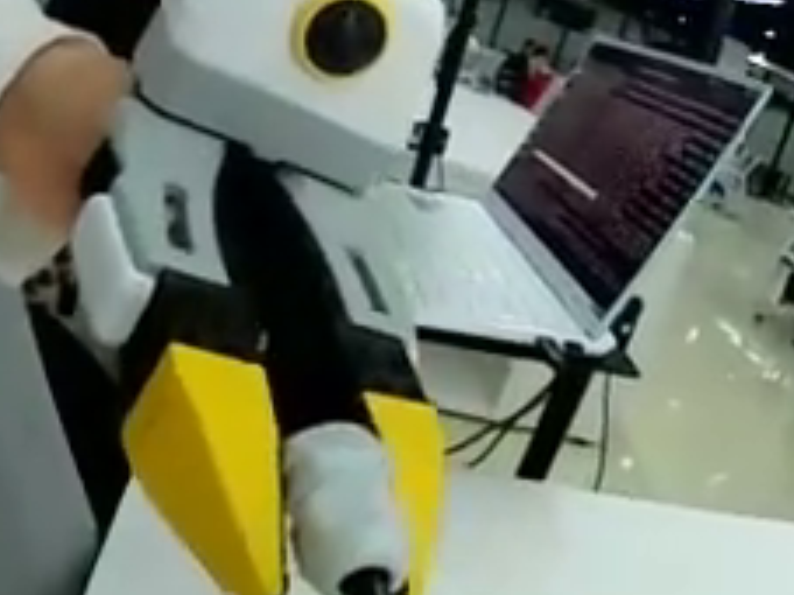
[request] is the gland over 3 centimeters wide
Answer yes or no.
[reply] no
